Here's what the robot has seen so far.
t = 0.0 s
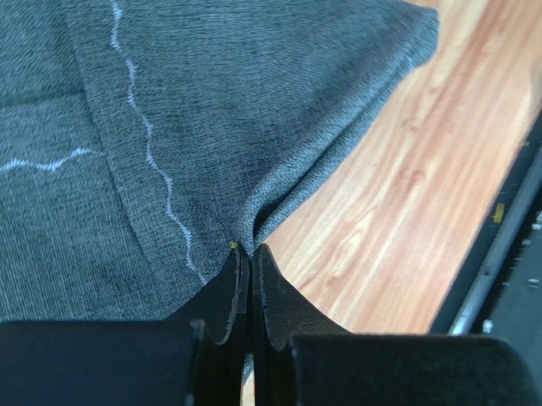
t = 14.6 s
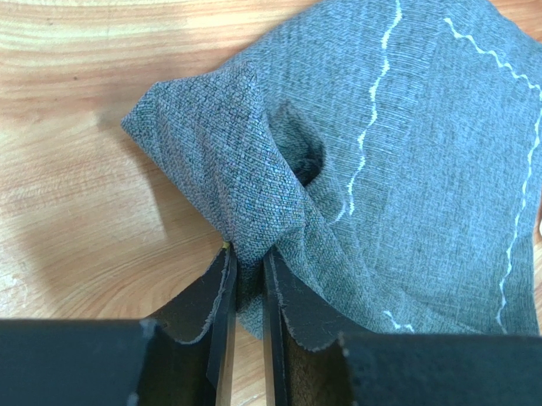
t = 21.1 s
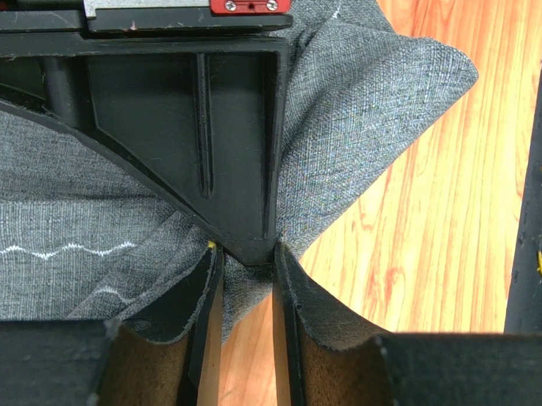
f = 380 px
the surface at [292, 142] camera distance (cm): 15.5
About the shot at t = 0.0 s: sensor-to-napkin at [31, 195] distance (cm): 14.4
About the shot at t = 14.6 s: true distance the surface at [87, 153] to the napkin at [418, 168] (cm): 17.3
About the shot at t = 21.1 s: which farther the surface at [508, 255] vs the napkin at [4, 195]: surface at [508, 255]
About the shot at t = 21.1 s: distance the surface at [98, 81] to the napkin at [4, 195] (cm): 9.2
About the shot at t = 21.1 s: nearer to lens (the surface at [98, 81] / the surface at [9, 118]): surface at [98, 81]
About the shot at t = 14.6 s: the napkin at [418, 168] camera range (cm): 22.0
